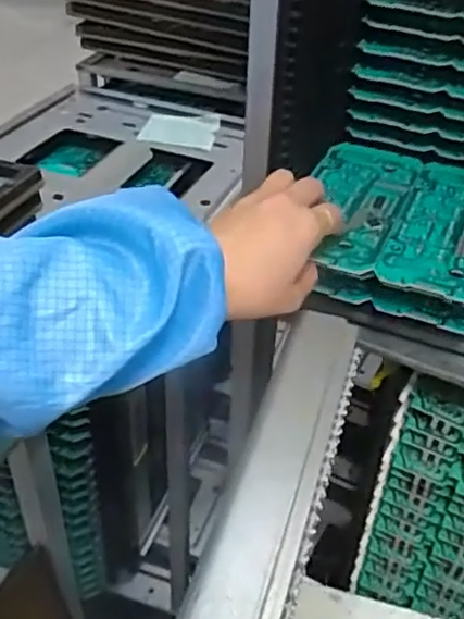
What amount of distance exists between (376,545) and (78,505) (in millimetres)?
350

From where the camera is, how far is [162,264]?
383 mm

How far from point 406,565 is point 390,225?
0.387 meters

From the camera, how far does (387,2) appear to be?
0.614 meters

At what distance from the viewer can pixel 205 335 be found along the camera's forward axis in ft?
1.330

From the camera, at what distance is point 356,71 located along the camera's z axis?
652 millimetres

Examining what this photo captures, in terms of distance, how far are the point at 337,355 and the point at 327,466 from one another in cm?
9.0

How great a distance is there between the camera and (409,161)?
2.093ft

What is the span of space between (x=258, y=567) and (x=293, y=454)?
3.10 inches

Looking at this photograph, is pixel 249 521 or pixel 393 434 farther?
pixel 393 434

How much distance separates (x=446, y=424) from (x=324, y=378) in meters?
0.201

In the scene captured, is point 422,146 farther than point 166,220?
Yes

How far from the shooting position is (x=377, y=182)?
608 millimetres

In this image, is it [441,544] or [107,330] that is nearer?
[107,330]

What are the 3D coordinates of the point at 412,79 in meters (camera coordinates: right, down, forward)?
(0.164, -0.208, 0.638)

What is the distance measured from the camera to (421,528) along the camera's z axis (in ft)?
2.299

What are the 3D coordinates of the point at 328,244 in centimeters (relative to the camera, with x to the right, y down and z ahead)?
(7.3, -4.9, 53.2)

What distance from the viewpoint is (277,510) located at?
390 millimetres

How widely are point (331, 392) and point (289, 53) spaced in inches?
9.23

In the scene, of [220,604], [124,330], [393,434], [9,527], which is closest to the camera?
[220,604]

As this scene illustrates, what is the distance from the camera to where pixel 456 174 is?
62.4 centimetres

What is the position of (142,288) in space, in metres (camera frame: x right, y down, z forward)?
(-0.049, -0.011, 0.398)

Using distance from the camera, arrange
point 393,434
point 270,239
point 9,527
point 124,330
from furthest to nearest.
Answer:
1. point 9,527
2. point 393,434
3. point 270,239
4. point 124,330
